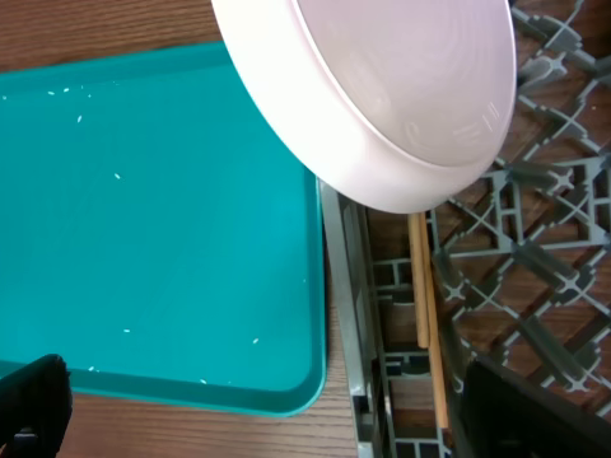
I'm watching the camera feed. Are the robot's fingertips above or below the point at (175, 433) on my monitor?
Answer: Above
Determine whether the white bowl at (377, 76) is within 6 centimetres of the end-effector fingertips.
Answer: No
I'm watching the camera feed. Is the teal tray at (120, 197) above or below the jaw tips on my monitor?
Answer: Above
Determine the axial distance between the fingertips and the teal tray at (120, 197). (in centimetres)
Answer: 27.2 centimetres
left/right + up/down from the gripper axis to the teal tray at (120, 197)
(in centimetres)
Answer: Left by 13.1 centimetres / down by 5.7 centimetres
